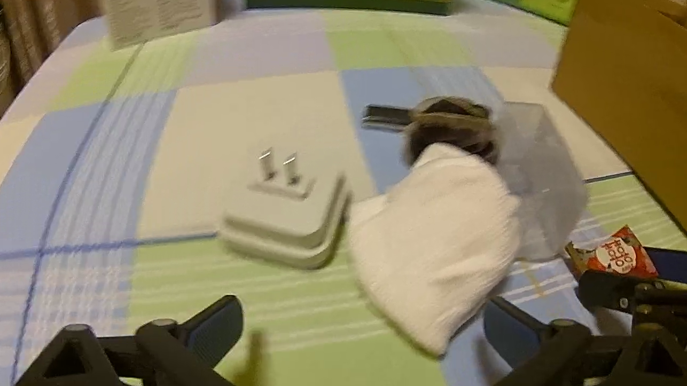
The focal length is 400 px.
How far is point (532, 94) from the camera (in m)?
0.351
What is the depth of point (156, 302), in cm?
17.7
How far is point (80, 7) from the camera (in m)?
0.988
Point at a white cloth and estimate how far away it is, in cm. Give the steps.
Position in the image: (432, 243)
Endpoints: (374, 304), (498, 175)
Span in pixels = √((498 - 374)² + (304 - 175)²) = 179 px
Real span ≈ 8.3 cm
Distance = focal length · real span / span in pixels = 400 · 8.3 / 179 = 18.5 cm
